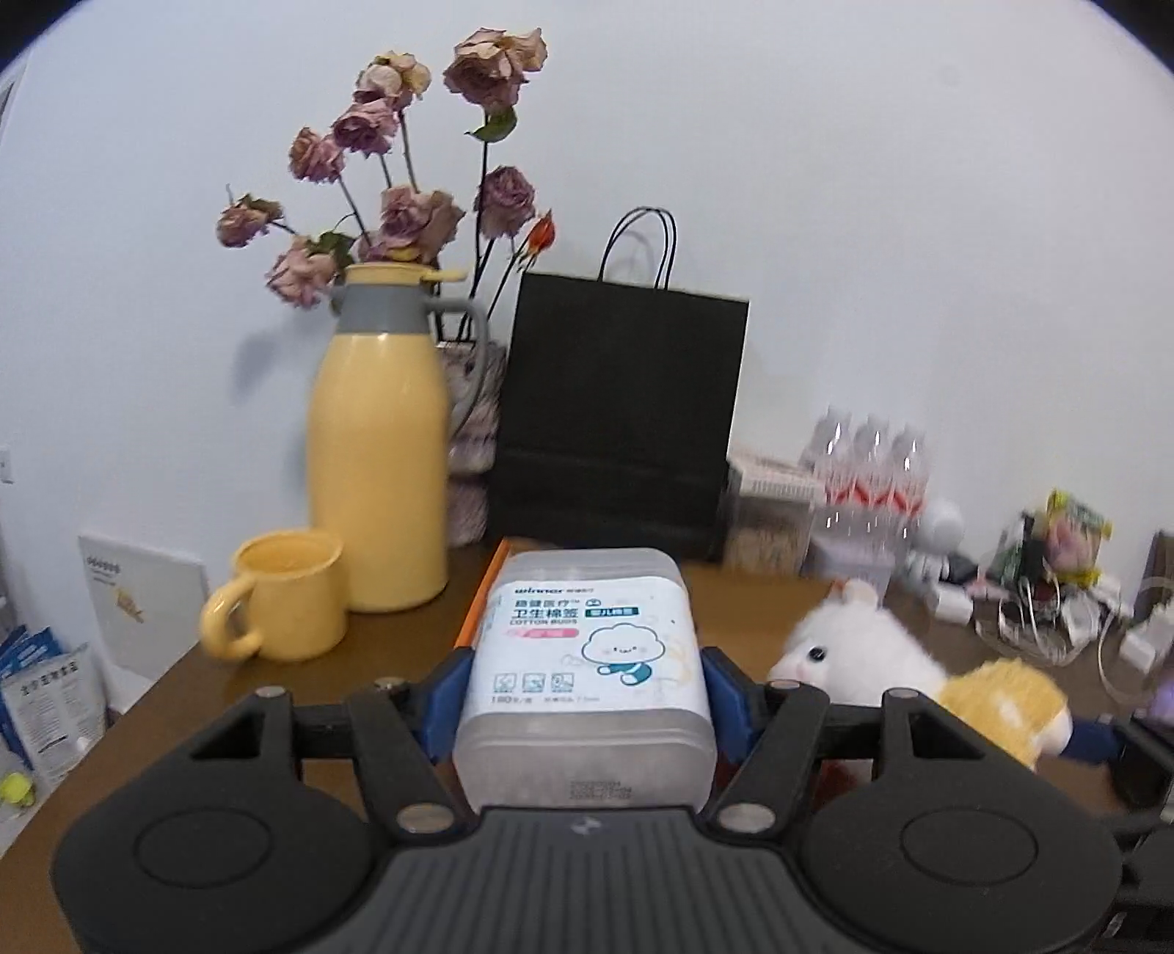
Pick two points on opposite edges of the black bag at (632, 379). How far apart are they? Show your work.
Real size ≈ 25.3 cm
Opposite edges: (508, 365), (736, 391)
Size in the image = √((736 − 508)² + (391 − 365)²) = 229 px
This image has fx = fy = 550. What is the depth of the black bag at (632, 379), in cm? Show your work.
Distance = focal length × real size ÷ size in the image = 550 × 25.3 ÷ 229 = 60.8 cm
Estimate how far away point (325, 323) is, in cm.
67.5
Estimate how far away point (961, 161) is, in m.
0.535
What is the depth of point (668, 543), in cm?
62.9
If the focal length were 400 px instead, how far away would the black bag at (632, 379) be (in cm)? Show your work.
Distance = focal length × real size ÷ size in the image = 400 × 25.3 ÷ 229 = 44.2 cm
